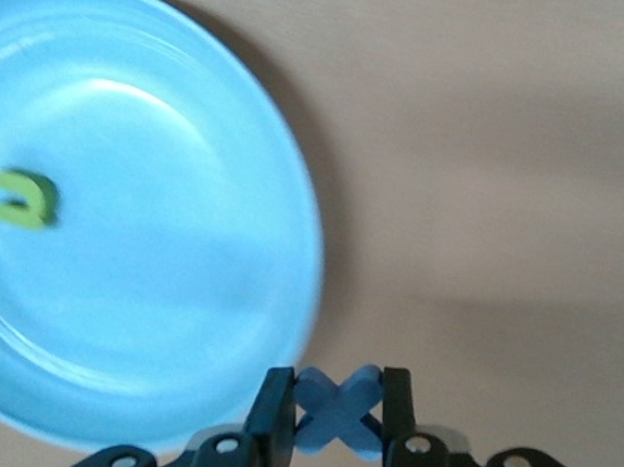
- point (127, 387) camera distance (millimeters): 276
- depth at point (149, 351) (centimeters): 27
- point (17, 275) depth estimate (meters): 0.28
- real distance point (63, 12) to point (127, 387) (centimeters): 16
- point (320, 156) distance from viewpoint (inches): 9
